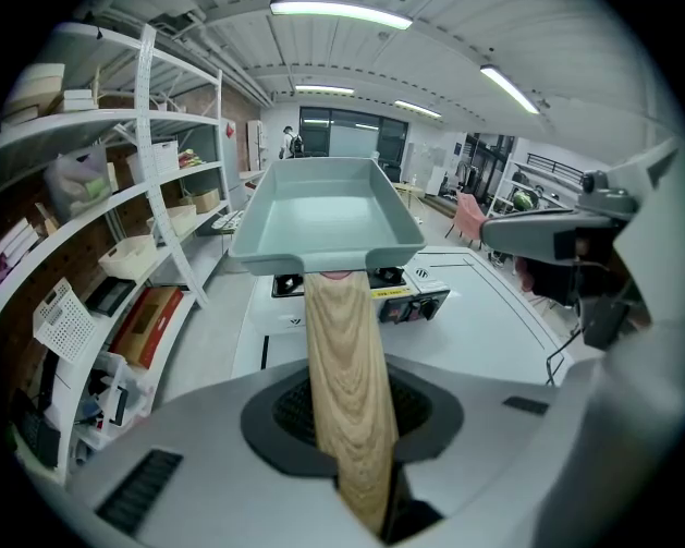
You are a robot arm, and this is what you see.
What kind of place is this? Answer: An indoor workshop or lab
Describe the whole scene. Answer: A rectangular pan with a wood-look handle is in the middle of the view, above a stove on a white surface. Shelves holding baskets, boxes and bags run along the left, and a robot arm reaches in from the right. Behind them is a long room with ceiling lights and a person near the far end.
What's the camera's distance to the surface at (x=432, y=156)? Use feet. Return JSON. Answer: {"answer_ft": 14.5}
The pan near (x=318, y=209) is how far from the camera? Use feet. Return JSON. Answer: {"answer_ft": 0.6}
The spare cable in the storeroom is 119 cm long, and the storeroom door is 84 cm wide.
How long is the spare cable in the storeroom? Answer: The spare cable is 119 cm long.
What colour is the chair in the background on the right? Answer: The chair is pink.
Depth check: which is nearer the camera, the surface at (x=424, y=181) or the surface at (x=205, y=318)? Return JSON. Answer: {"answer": "surface at (x=205, y=318)"}
